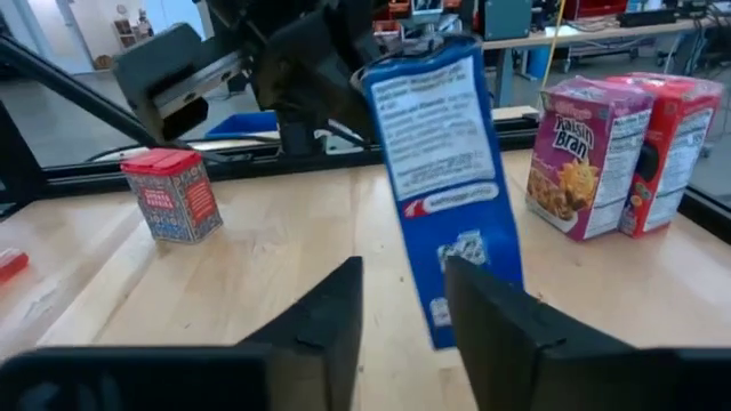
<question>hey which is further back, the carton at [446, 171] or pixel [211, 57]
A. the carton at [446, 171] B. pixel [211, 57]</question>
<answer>B. pixel [211, 57]</answer>
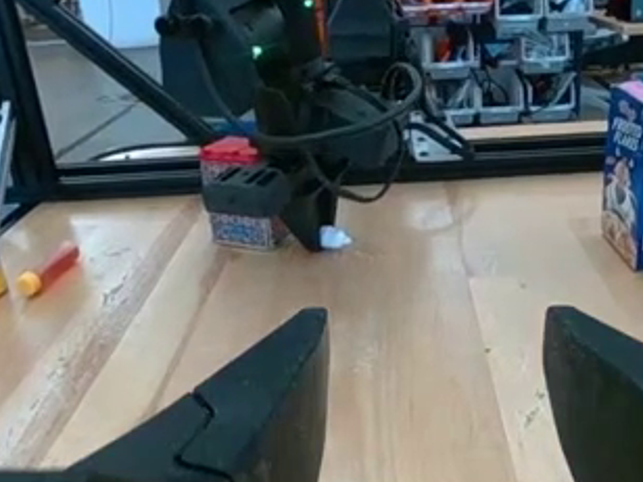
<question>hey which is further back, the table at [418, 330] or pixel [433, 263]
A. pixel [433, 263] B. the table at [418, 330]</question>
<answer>A. pixel [433, 263]</answer>
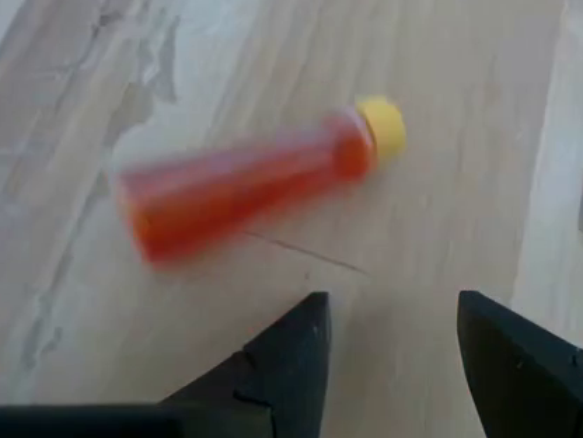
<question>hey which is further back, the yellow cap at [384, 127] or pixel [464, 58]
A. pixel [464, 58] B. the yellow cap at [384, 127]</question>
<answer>A. pixel [464, 58]</answer>
